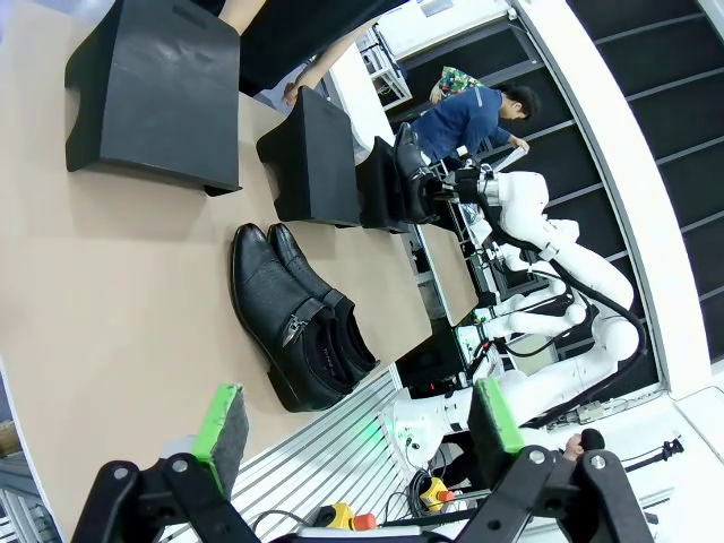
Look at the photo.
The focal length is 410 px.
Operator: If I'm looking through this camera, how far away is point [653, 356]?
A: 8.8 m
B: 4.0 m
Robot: B
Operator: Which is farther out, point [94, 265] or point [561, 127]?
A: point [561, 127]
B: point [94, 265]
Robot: A
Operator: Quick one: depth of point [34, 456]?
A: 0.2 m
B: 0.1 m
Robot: A
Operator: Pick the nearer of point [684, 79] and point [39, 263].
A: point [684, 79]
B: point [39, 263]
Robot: B
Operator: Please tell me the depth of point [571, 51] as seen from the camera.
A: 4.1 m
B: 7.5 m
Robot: A
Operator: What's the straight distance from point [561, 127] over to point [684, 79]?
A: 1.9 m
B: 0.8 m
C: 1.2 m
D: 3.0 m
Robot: A
